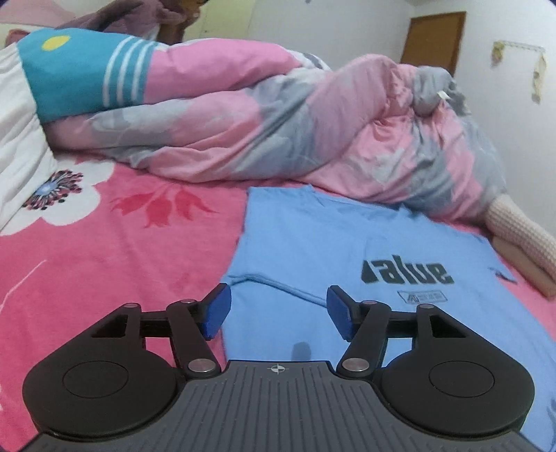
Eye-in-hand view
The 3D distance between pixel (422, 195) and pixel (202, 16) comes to 1919 millimetres.
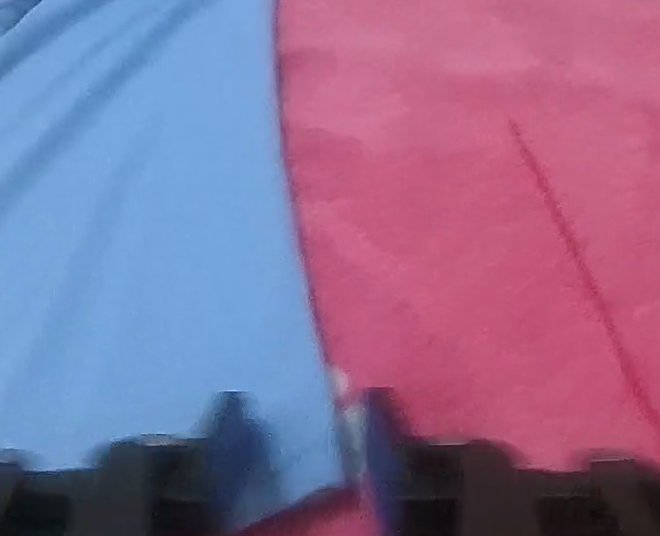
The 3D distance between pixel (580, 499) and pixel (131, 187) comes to 202 millimetres.
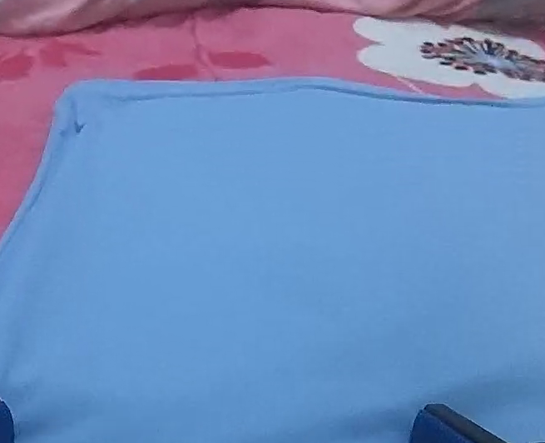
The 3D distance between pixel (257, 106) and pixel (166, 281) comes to 162 millimetres.
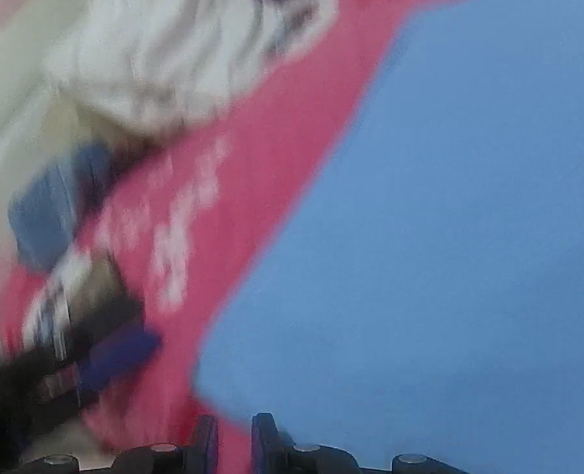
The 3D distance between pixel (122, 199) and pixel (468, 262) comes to 505 millimetres.
